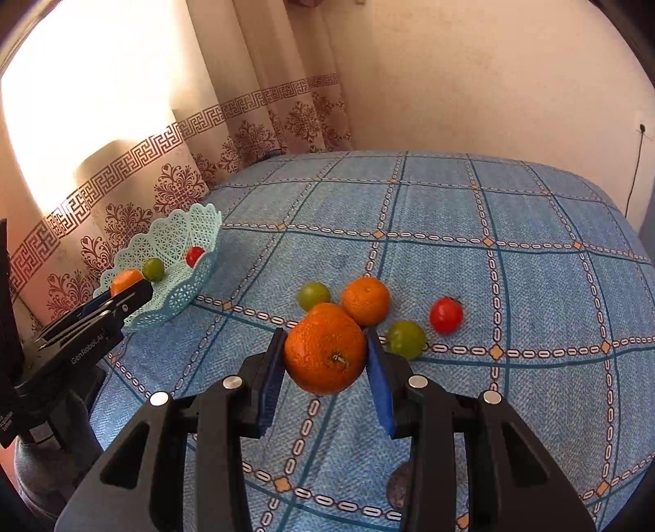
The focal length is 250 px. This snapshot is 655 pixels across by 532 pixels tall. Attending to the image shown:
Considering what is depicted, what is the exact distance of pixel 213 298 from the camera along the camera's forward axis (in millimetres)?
264

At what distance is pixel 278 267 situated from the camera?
0.275 m

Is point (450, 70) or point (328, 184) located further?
point (450, 70)

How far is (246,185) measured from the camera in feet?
1.531

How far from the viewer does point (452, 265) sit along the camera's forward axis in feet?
0.746

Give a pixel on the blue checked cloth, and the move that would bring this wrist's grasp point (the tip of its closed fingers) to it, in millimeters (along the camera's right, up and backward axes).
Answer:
(511, 286), offset (174, 21, -61)

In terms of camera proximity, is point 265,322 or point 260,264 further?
point 260,264

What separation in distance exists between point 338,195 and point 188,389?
1.006 ft

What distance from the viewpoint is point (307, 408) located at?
0.539 ft

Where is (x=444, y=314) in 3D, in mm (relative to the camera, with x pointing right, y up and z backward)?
(88, -33, -171)

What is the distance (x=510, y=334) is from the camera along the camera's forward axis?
16.1cm

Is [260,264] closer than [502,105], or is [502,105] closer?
[260,264]

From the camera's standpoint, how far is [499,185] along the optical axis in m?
0.304

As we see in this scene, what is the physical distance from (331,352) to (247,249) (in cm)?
24.8

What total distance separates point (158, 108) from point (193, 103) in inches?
4.10

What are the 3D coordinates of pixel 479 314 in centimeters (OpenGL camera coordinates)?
(13.1, -3.7, -18.2)

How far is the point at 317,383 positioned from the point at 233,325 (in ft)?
0.522

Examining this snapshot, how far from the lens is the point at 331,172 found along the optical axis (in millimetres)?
417

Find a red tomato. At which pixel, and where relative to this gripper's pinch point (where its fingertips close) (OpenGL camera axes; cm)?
(446, 315), offset (8.8, 0.3, -4.1)
